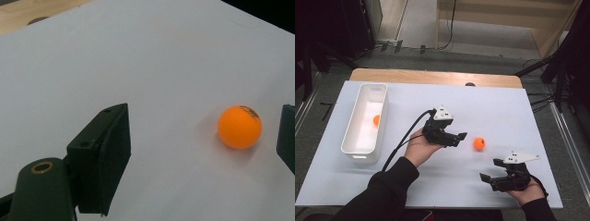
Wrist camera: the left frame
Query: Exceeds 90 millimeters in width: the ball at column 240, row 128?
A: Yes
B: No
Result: B
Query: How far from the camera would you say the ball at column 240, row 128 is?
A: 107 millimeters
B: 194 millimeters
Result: B
